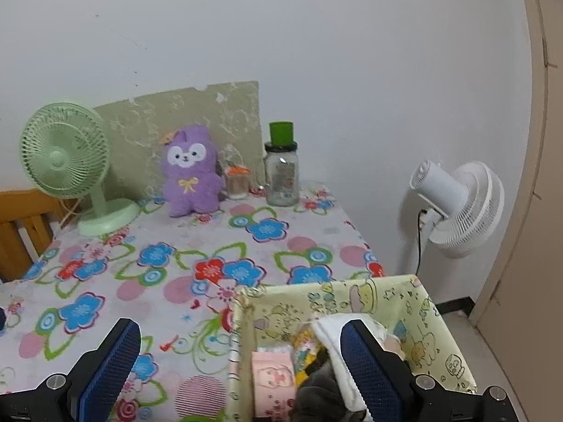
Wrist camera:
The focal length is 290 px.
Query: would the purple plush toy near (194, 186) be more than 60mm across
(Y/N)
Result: Y.
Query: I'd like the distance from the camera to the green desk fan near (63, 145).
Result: 17.8in.
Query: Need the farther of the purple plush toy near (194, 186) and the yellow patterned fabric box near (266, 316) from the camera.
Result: The purple plush toy.
